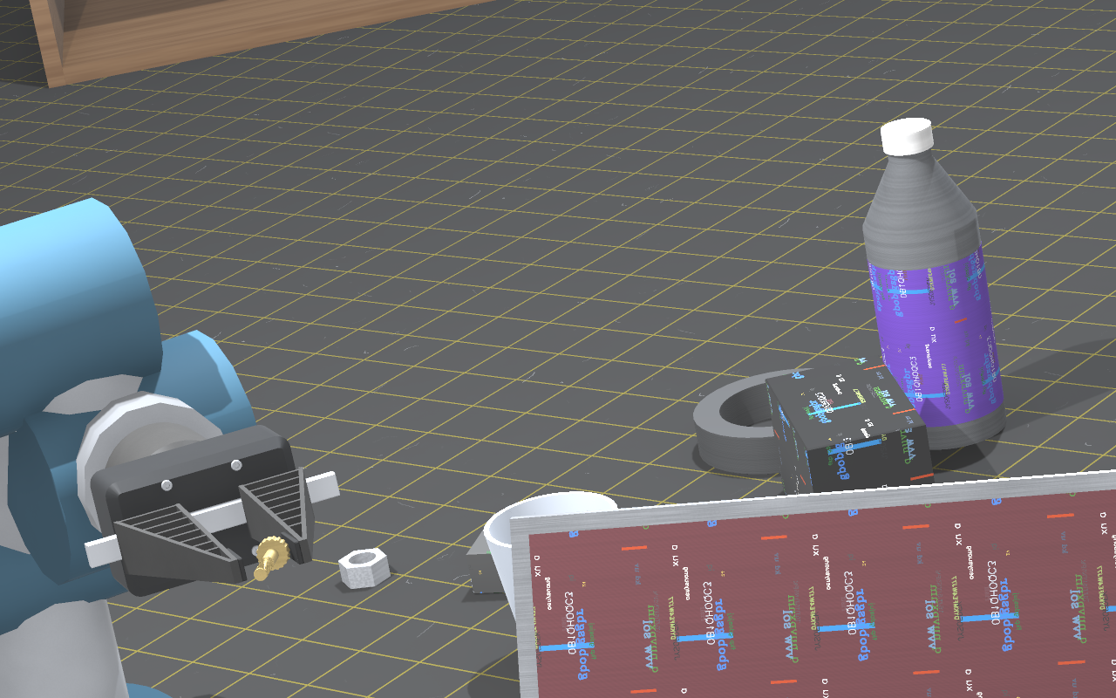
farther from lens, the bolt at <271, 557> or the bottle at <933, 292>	The bottle.
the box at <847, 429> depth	2.32 m.
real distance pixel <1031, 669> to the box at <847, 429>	0.47 m.
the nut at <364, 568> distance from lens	2.41 m.
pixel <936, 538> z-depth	1.88 m.
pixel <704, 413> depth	2.51 m.
